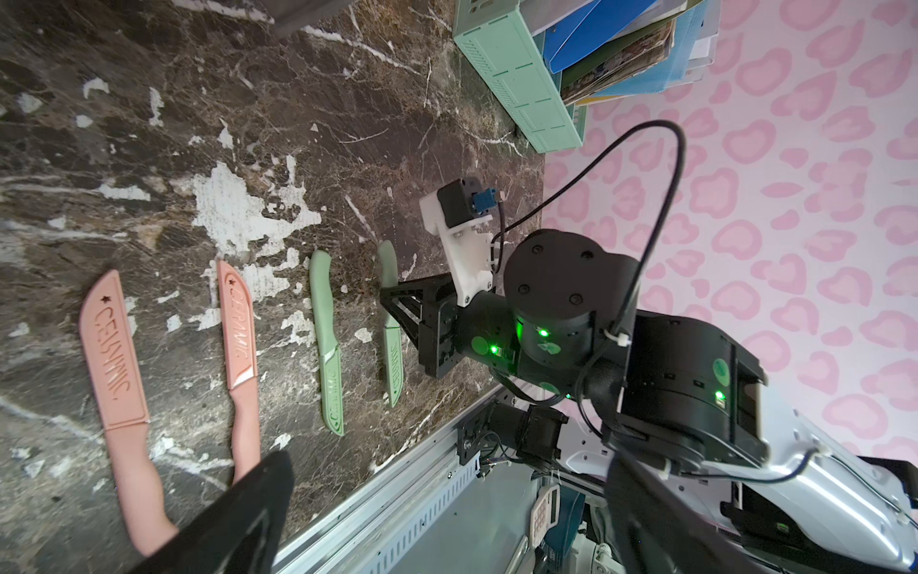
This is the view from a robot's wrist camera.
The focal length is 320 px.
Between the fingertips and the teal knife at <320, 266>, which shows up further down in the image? the fingertips
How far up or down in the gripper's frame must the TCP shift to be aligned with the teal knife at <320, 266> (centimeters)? down 2.3 cm
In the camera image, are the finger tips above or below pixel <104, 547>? above
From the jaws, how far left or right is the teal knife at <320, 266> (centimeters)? left 11.0 cm
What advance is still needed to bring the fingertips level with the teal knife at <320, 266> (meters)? about 0.193 m
